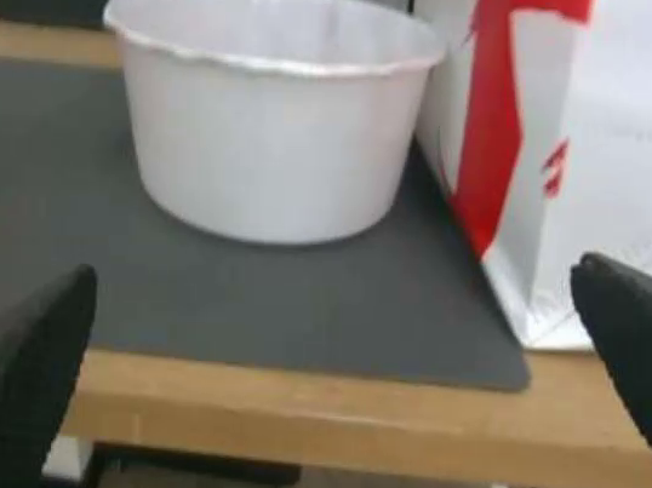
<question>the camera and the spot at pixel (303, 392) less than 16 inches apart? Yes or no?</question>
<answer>Yes</answer>
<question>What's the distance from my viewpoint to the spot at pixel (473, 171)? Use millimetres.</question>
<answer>349 millimetres</answer>
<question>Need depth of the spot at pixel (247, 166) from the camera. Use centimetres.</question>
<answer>34.1 centimetres</answer>
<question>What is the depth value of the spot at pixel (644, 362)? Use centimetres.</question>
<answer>10.6 centimetres</answer>
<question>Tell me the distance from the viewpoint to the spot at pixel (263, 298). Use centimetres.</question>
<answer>32.3 centimetres</answer>
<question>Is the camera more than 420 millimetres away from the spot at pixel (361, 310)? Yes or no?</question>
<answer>No</answer>
